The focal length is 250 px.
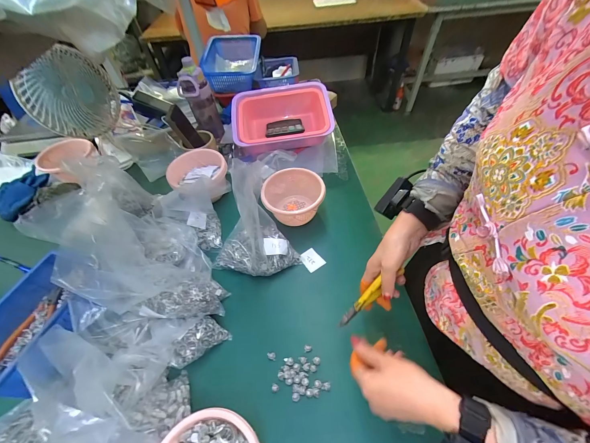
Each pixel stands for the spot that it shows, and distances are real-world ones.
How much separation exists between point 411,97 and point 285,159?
2207mm

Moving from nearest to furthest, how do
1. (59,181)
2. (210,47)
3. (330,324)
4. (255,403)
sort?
(255,403)
(330,324)
(59,181)
(210,47)

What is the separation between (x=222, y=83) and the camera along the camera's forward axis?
885 millimetres

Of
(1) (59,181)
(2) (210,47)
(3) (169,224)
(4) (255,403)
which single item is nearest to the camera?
(4) (255,403)

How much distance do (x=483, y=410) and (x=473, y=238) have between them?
0.177 metres

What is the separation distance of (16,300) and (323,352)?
627mm

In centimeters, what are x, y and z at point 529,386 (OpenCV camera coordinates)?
(26.7, 18.8, 28.6)

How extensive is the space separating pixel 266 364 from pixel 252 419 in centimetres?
8.1

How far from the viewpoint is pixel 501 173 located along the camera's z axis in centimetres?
22.2

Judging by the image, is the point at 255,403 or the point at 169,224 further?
the point at 169,224

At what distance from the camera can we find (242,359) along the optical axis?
45.9cm

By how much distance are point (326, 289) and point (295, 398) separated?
8.00 inches

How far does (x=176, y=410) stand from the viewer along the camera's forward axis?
15.63 inches

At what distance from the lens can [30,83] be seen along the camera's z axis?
0.582 meters

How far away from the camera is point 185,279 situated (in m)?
0.476

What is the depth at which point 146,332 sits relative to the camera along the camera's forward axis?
1.447ft

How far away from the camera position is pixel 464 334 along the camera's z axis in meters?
0.327

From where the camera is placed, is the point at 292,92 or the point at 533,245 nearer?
the point at 533,245

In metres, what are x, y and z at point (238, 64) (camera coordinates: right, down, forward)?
(-0.235, -0.655, 1.051)

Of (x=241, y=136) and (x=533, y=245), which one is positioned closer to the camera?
(x=533, y=245)

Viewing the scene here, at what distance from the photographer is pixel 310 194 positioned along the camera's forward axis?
68.7cm

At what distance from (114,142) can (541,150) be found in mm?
1002

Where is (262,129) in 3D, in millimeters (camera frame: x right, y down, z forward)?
(-122, -343, 939)
